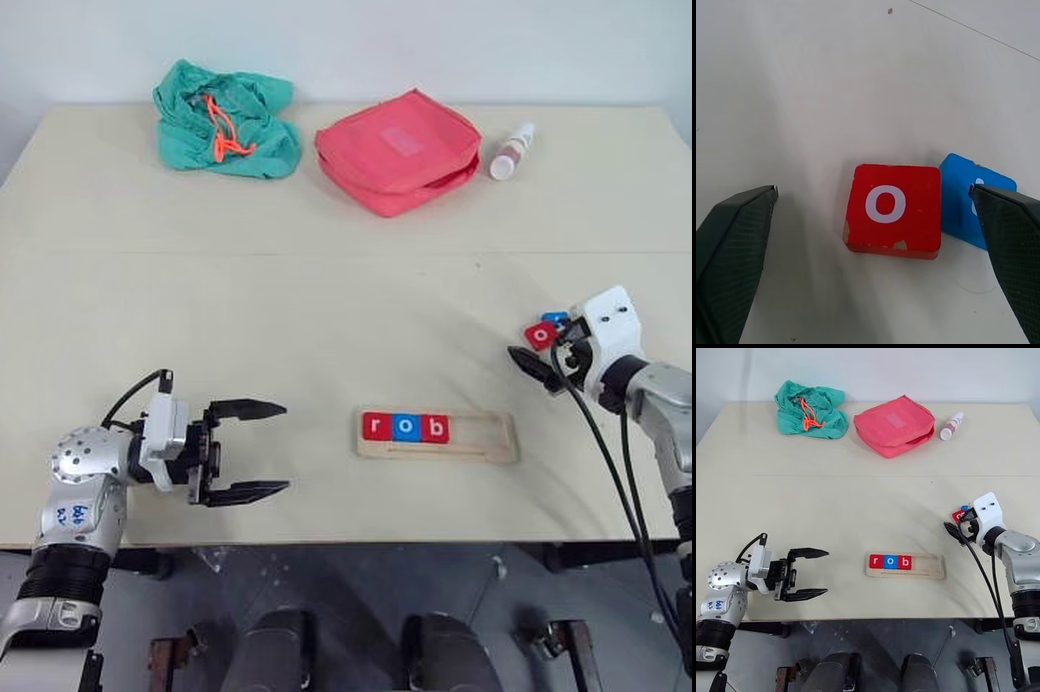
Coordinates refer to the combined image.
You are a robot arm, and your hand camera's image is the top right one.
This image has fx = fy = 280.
does the point at <998, 171> sit further than 8 cm away from the lens
Yes or no? Answer: yes
I want to know how far the blue tile located at <966, 209> is from the camera. Answer: 10.5 cm
Quick check: how far is the blue tile located at <966, 209> from the point at <862, 157>? Answer: 4.6 cm
What's the 3D distance the point at <731, 207> to the point at <900, 272>? Answer: 6.1 cm
